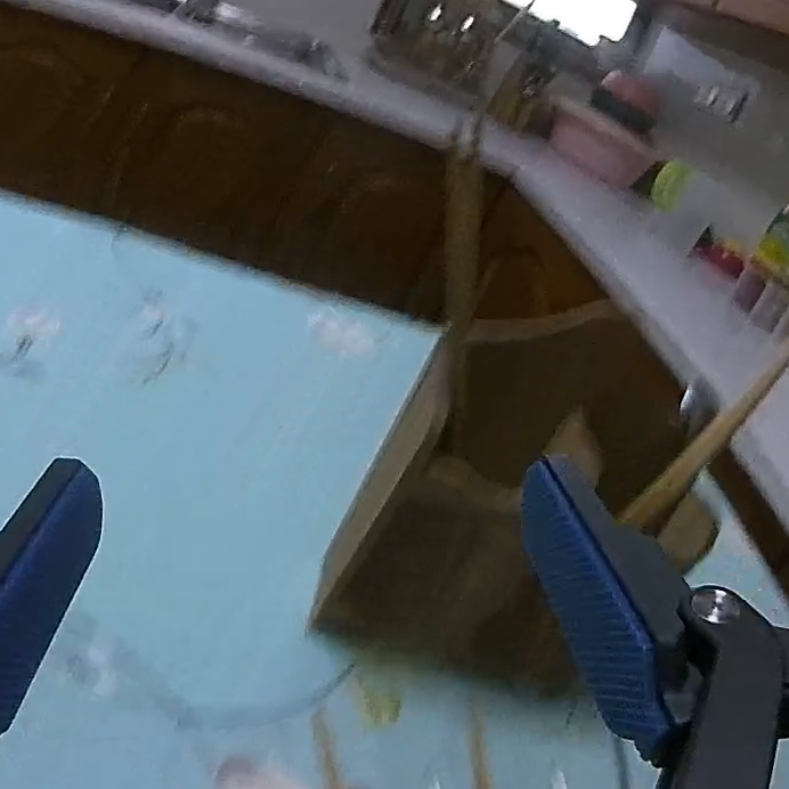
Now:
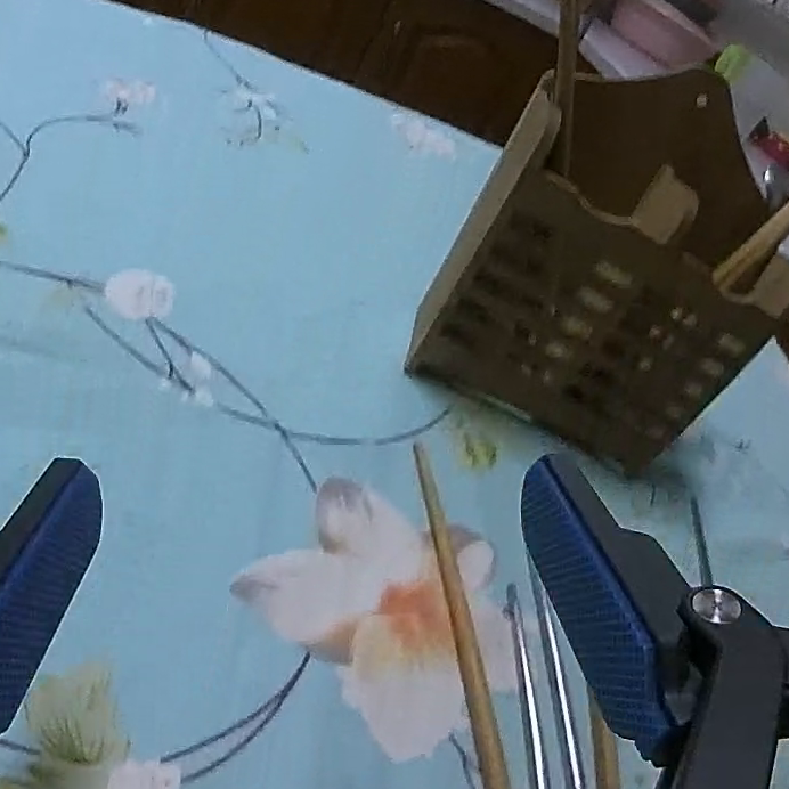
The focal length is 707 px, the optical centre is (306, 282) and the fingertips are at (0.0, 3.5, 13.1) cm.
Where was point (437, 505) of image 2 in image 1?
[336, 769]
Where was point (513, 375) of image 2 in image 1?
[420, 625]
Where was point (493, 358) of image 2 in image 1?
[395, 616]
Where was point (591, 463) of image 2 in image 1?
[504, 692]
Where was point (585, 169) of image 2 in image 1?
[481, 442]
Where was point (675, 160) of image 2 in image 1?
[584, 402]
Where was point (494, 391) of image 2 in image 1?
[400, 639]
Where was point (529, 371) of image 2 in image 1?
[433, 624]
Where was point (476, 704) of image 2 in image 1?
out of view
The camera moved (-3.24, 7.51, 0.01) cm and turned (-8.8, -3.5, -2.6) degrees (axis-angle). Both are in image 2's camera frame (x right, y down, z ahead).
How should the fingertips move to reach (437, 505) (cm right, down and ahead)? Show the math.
In image 1: (336, 769)
Lens distortion: too large to triangulate
Estimated depth: about 27.0 cm
Right of the camera: about 5.3 cm
Down from the camera: about 8.9 cm
From the fingertips = (right, down, depth) - fingertips = (5.3, 8.9, 27.0) - (0.0, 3.5, 13.1) = (5.3, 5.4, 13.9) cm
Between the fingers? no
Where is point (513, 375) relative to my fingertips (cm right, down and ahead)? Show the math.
In image 1: (420, 625)
Lens distortion: too large to triangulate
Estimated depth: about 31.8 cm
Right of the camera: about 9.7 cm
Down from the camera: about 4.3 cm
From the fingertips = (right, down, depth) - fingertips = (9.7, 4.3, 31.8) - (0.0, 3.5, 13.1) = (9.7, 0.8, 18.7) cm
Between the fingers? no
